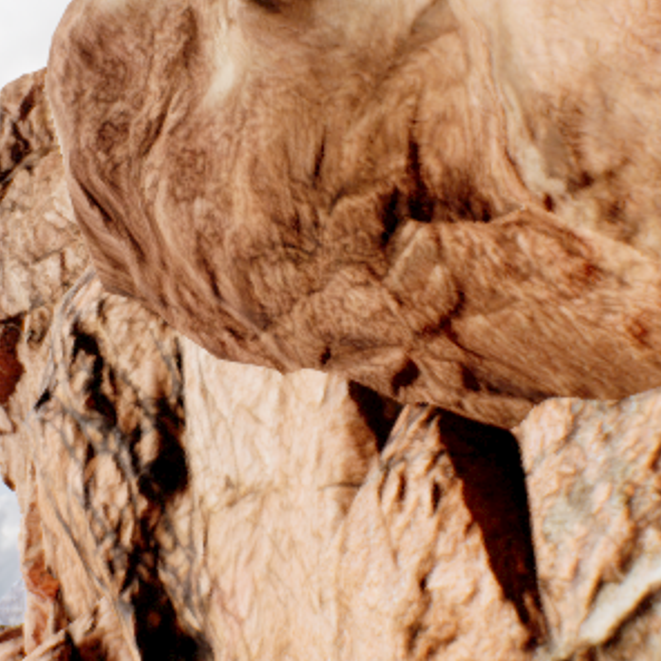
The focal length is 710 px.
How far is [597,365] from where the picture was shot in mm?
7632

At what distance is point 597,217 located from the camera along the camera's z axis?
21.5ft

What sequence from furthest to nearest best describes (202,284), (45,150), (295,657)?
1. (45,150)
2. (202,284)
3. (295,657)

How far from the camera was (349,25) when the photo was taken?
8113mm

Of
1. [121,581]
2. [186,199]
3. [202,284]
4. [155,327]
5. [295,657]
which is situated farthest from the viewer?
[155,327]

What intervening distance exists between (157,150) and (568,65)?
6952 mm

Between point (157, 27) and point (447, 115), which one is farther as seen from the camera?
point (157, 27)

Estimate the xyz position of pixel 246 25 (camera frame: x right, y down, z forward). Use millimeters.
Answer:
(-1063, -3853, 8610)

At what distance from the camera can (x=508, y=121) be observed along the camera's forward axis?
6.77 m

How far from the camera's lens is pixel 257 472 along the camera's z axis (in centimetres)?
1223

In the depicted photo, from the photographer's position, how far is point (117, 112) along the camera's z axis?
476 inches

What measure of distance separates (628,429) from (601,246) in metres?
1.93

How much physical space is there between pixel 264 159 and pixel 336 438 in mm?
3904

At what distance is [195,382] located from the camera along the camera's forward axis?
1396 cm

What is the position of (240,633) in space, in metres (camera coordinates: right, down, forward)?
(-1.50, 4.62, 11.54)

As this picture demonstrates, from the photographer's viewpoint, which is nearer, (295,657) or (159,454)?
(295,657)

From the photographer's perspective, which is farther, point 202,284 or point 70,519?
point 70,519

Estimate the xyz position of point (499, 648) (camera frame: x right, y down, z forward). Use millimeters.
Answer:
(1479, 2925, 7467)

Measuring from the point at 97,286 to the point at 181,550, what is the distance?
656 cm

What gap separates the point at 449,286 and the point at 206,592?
7439mm

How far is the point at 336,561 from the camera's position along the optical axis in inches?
367

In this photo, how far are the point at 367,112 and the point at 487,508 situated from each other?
446 cm

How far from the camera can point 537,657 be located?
7.19 metres
